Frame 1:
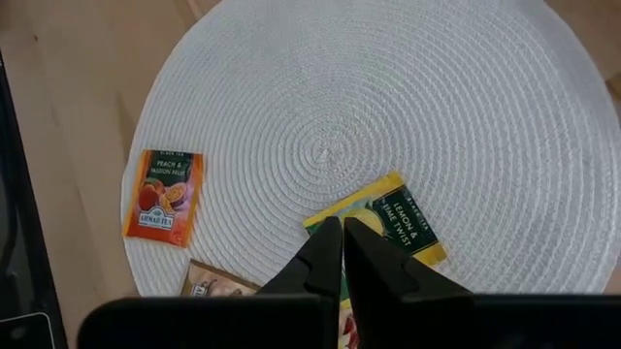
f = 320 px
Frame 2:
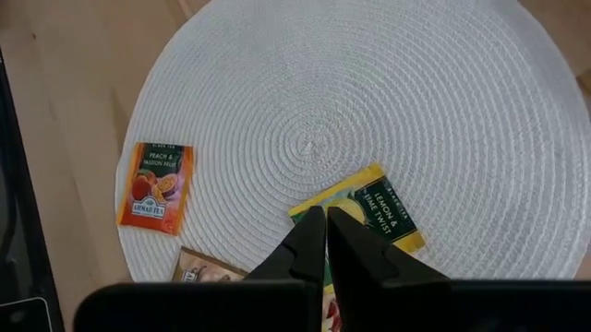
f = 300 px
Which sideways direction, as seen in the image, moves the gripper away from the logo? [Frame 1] right
